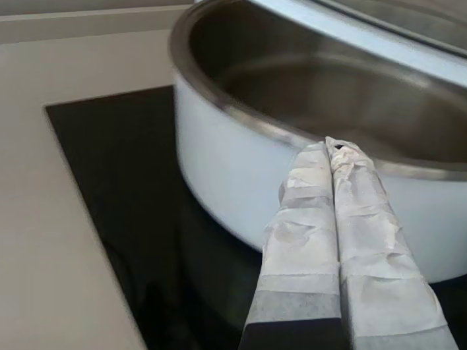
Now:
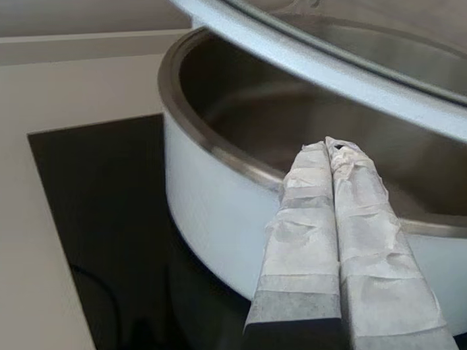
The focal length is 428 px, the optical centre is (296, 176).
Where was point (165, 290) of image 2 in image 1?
[183, 243]
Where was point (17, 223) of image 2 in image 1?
[42, 187]
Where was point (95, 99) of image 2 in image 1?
[105, 73]
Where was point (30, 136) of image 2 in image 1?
[46, 107]
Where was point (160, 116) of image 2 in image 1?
[171, 87]
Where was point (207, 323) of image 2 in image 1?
[223, 271]
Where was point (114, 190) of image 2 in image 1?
[130, 156]
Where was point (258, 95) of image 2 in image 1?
[262, 66]
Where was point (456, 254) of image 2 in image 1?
[448, 199]
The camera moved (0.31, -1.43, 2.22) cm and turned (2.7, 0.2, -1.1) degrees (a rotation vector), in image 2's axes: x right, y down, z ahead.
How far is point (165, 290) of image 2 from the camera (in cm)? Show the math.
Same point in image 1: (183, 243)
Lens distortion: small
Without the rotation = (183, 243) rotated by (-2.7, -0.2, 1.1) degrees = (179, 262)
Parallax in y = 262 − 290 = -28 px
Pixels from centre = 262 − 176 = 86 px
Depth = (focal length × move down − pixels from centre × move ahead) ÷ parallax = (428 × (-1.43) − 86 × 2.22) ÷ (-28) = (-612.04 − 190.92) ÷ (-28) = -802.96 ÷ (-28) = 28.7 cm
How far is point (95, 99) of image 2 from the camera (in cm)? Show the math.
Same point in image 1: (105, 73)
Lens distortion: small
Without the rotation = (105, 73) rotated by (-2.7, -0.2, 1.1) degrees = (107, 90)
Parallax in x = 107 − 95 = 12 px
Pixels from centre = 107 − 296 = -189 px
Depth = (focal length × move right − pixels from centre × move ahead) ÷ parallax = (428 × 0.31 − (-189) × 2.22) ÷ 12 = (132.68 − (-419.58)) ÷ 12 = 552.26 ÷ 12 = 46.0 cm
